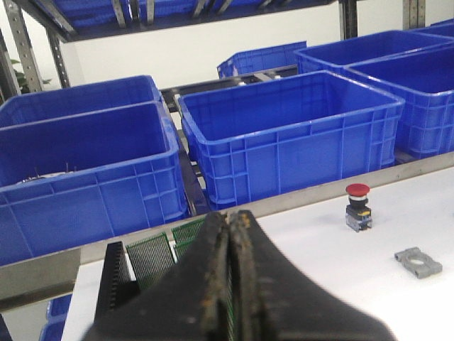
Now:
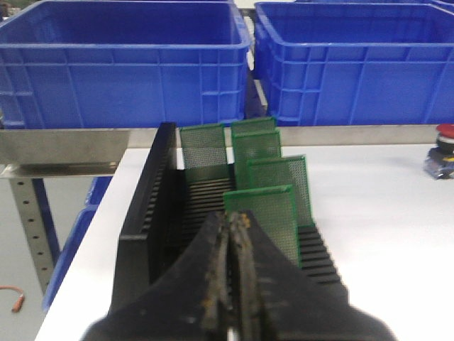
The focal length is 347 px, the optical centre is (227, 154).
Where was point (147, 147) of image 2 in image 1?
[101, 259]
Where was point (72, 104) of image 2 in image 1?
[19, 237]
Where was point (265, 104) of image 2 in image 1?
[204, 188]
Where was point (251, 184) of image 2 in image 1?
hidden
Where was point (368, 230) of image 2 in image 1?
hidden
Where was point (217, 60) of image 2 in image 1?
[151, 169]
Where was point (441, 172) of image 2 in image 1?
[359, 226]
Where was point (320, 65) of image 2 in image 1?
[242, 152]
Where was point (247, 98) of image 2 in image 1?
[186, 186]
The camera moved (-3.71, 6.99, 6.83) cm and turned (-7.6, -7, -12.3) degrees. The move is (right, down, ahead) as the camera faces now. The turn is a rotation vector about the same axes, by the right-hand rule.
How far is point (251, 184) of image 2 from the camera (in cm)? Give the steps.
Same point in image 1: hidden, so can't triangulate
Depth by eye ~ 35.6 cm
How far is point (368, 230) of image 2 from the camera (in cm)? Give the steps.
Same point in image 1: hidden, so can't triangulate
Depth by eye ~ 41.3 cm
